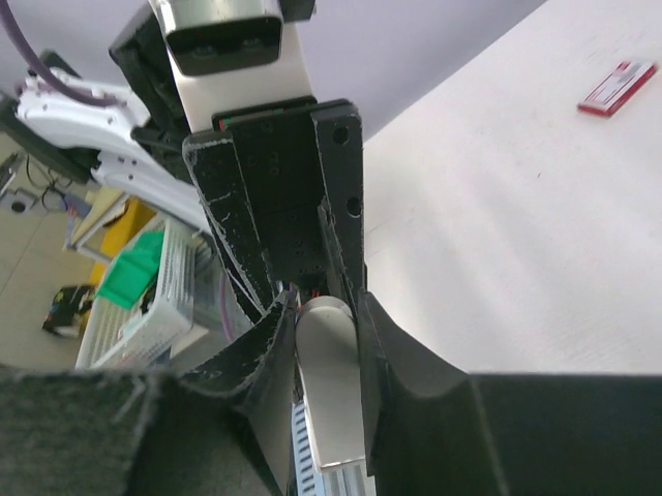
**Question:** Estimate how far from the lens point (301,283) is.
**Answer:** Point (301,283) appears at a camera distance of 22.4 centimetres.

**Question:** Point (33,243) — depth?
**Answer:** Relative to the camera, point (33,243) sits at a depth of 258.7 centimetres.

**Question:** Of point (330,126) and point (617,323), which is a longer way from the camera?
**Answer:** Of point (330,126) and point (617,323), the one farther from the camera is point (617,323).

